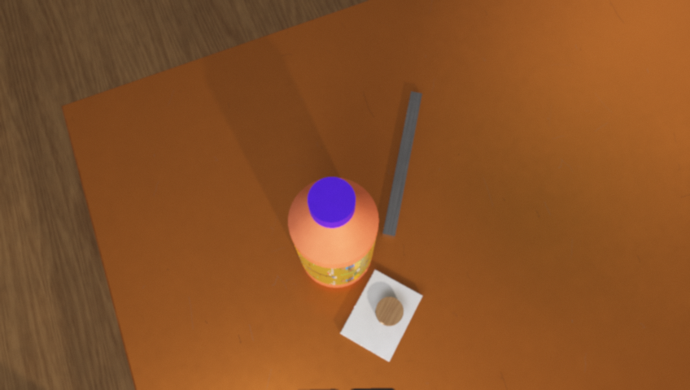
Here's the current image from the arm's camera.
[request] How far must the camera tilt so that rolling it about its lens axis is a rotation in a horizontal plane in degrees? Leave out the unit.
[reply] 19
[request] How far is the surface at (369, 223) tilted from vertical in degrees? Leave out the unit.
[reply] 33
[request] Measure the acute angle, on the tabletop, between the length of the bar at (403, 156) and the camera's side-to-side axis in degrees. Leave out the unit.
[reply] 78
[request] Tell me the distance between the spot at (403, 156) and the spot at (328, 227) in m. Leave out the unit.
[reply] 0.17
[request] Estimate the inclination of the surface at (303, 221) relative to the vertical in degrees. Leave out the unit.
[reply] 33
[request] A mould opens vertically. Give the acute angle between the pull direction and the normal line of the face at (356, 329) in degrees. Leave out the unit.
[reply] 0
